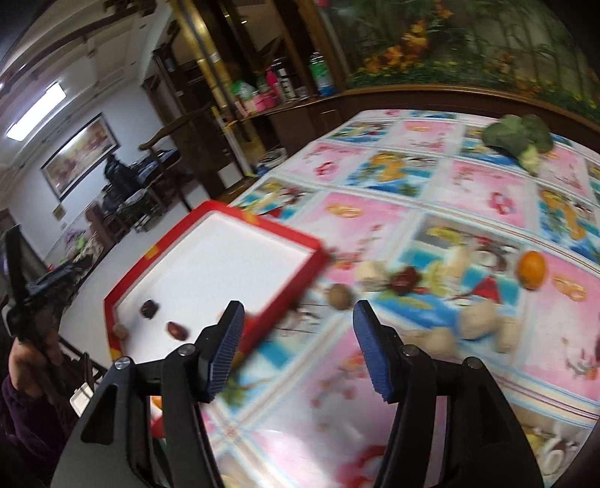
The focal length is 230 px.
Measured across, the round brown nut-like fruit comes to 22 mm.
As the crow flies, the round brown nut-like fruit at pixel (339, 297) to the pink-and-blue fruit-print cloth at pixel (431, 210) is 152 mm.
In the depth comparison of the dark red date and the pink-and-blue fruit-print cloth, the closer one is the dark red date.
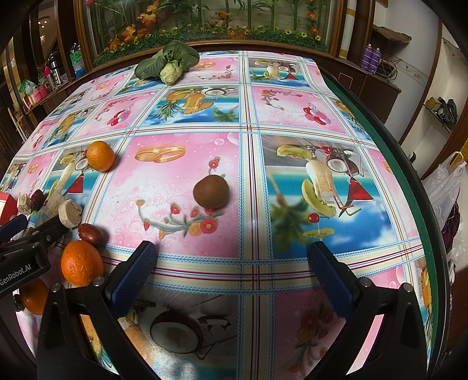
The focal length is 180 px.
Measured across, the brown round fruit comes to 25 mm.
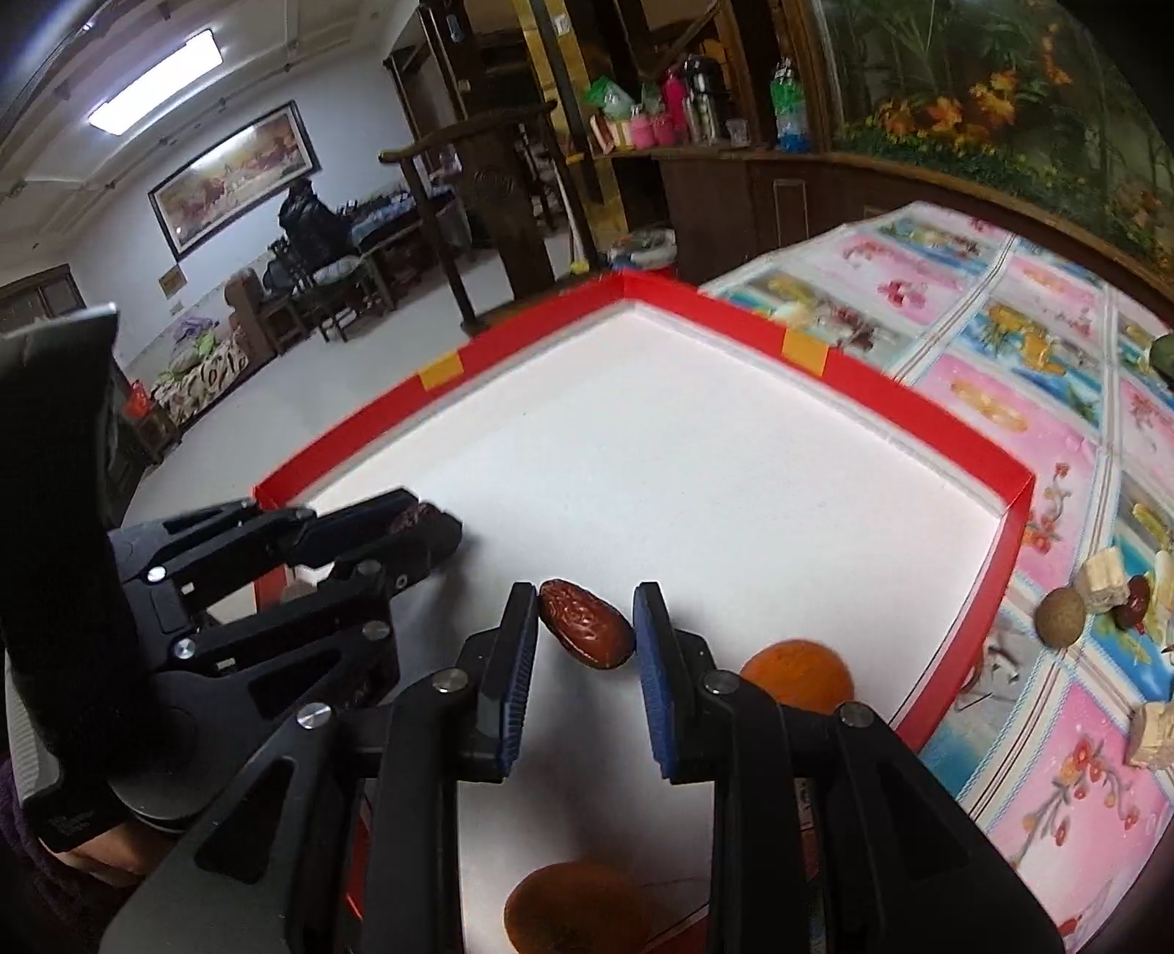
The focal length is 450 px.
Measured across, the glossy brown-red date comes to 17 mm.
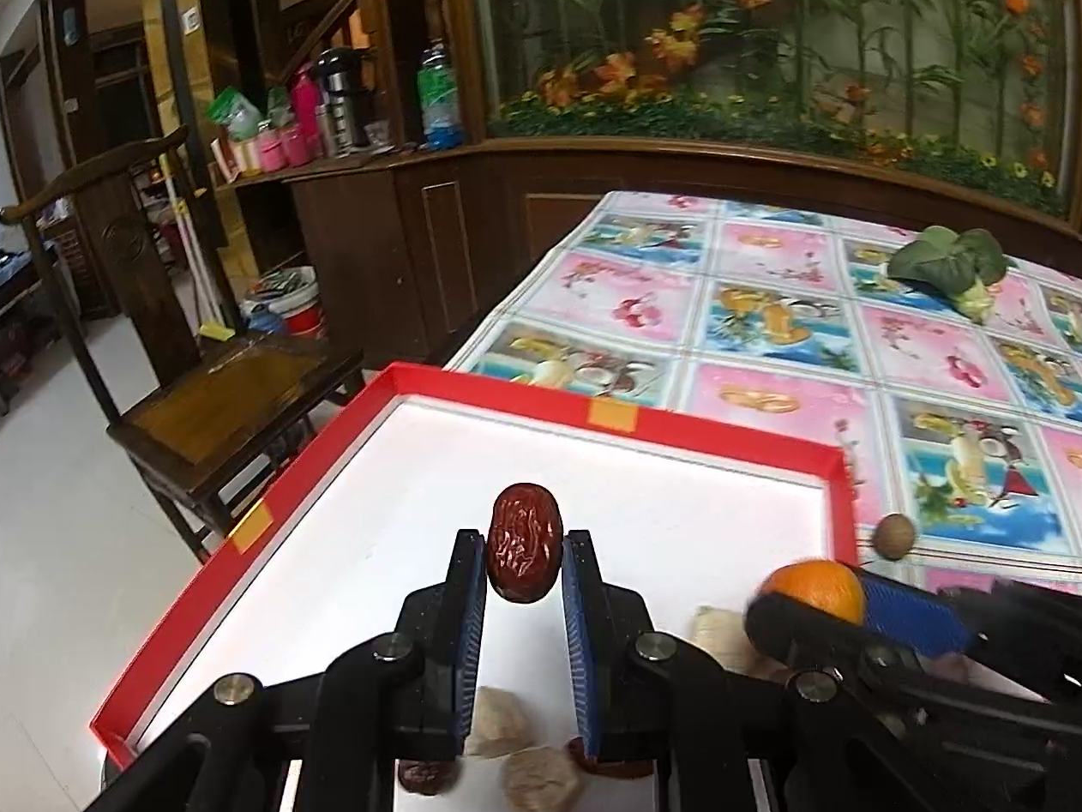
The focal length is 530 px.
Measured across, the wrinkled red date comes to 17 mm.
